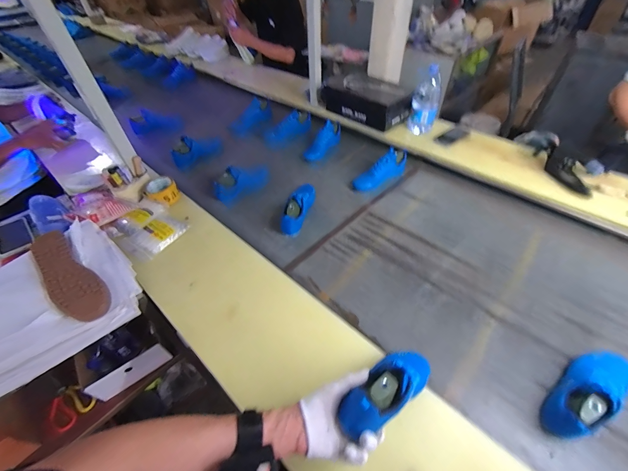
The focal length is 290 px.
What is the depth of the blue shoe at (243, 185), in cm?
100.5
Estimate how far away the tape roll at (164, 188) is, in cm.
89.2
